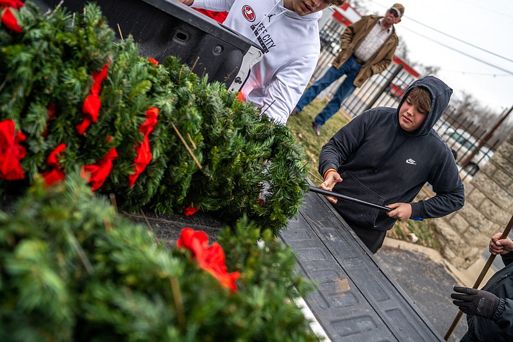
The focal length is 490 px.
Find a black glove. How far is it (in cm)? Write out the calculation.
Pixel: (475, 301)
Endpoints: (451, 294), (496, 308)
Apparent size = sqrt((496 - 451)^2 + (308 - 294)^2) = 47 px
True size ≈ 22.8 cm
Distance from the camera = focal length * true size / apparent size = 490 * 22.8 / 47 = 237.7 cm
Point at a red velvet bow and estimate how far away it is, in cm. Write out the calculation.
Pixel: (144, 145)
Endpoints: (132, 186), (154, 107)
Apparent size = sqrt((154 - 132)^2 + (186 - 107)^2) = 82 px
True size ≈ 22.4 cm
Distance from the camera = focal length * true size / apparent size = 490 * 22.4 / 82 = 133.9 cm
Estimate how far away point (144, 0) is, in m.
1.66
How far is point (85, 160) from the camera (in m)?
1.33
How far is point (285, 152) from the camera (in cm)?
167.5
